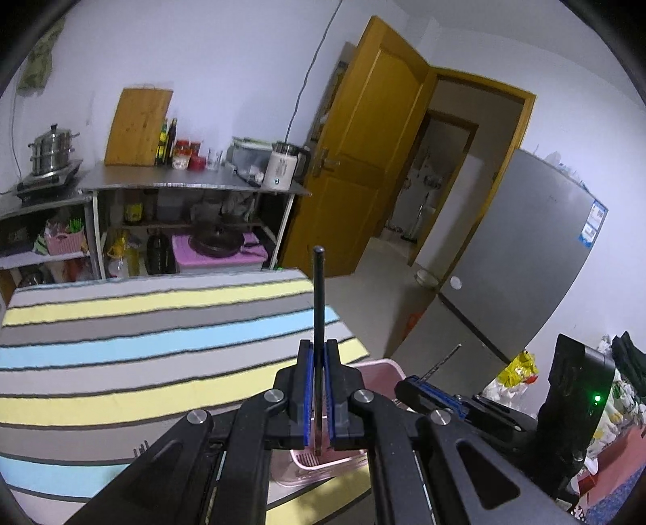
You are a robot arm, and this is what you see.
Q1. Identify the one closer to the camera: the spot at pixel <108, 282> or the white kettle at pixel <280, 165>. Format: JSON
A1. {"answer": "spot at pixel <108, 282>"}

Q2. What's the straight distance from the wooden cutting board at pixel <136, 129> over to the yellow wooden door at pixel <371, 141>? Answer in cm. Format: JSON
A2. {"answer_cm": 142.2}

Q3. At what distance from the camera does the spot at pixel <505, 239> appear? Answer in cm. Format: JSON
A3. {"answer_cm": 78.5}

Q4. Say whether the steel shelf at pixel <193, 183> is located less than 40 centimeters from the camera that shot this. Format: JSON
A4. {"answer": false}

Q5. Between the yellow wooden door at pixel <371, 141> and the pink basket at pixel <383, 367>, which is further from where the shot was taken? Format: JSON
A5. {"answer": "yellow wooden door"}

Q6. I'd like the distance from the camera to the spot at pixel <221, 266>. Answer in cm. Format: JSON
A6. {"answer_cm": 123.0}

